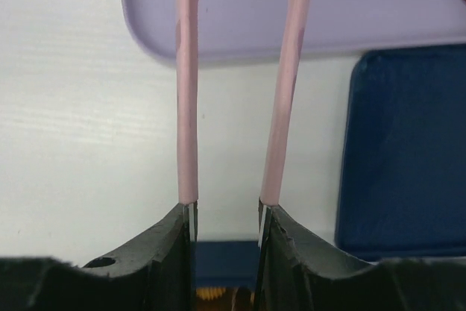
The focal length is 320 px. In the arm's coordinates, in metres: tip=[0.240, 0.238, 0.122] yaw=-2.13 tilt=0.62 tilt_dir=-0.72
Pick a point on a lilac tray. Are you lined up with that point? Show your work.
Lilac tray: pixel (365, 16)
Spot straight below the gripper: (212, 146)
Gap right in the picture: about 0.114 m
Gap up in the picture: about 0.099 m
Picture right, in the arm's axes = (cos(yaw), sin(yaw)) = (cos(-2.13), sin(-2.13)) = (-0.531, -0.848)
Picture up, in the arm's axes = (-sin(yaw), cos(yaw)) = (0.848, -0.531)
Move = gap right * picture right + gap up * picture up = 0.114 * (-0.531, -0.848) + 0.099 * (0.848, -0.531) = (0.023, -0.149) m
Target = tip + move = (0.240, 0.238) + (0.023, -0.149) = (0.263, 0.089) m
Distance to move = sqrt(0.023^2 + (-0.149)^2) = 0.151 m
Lined up (within 0.02 m)? 0.151 >= 0.02, so no
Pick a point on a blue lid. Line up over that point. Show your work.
Blue lid: pixel (446, 156)
Spot straight below the gripper: (212, 146)
Gap right in the picture: about 0.203 m
Gap up in the picture: about -0.012 m
Picture right, in the arm's axes = (cos(yaw), sin(yaw)) = (cos(-2.13), sin(-2.13)) = (-0.531, -0.848)
Picture up, in the arm's axes = (-sin(yaw), cos(yaw)) = (0.848, -0.531)
Move = gap right * picture right + gap up * picture up = 0.203 * (-0.531, -0.848) + (-0.012) * (0.848, -0.531) = (-0.118, -0.166) m
Target = tip + move = (0.240, 0.238) + (-0.118, -0.166) = (0.122, 0.072) m
Distance to move = sqrt((-0.118)^2 + (-0.166)^2) = 0.204 m
Lined up to begin with (within 0.02 m)? 0.204 >= 0.02, so no
